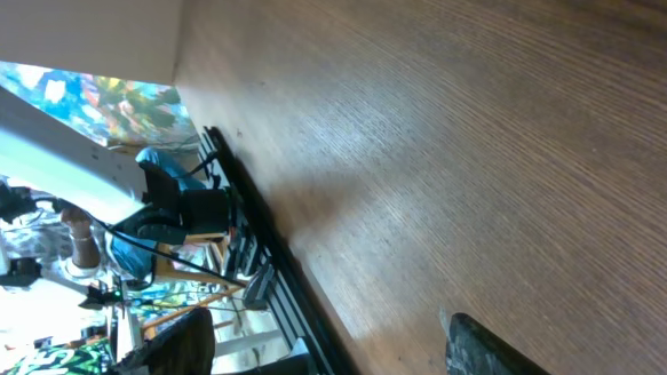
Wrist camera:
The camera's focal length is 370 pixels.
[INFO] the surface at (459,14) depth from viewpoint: 0.25 m
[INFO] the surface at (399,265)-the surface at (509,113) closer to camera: The surface at (509,113)
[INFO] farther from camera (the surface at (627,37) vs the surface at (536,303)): The surface at (536,303)
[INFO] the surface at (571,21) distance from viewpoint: 0.19 m
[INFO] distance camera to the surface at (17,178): 0.32 m
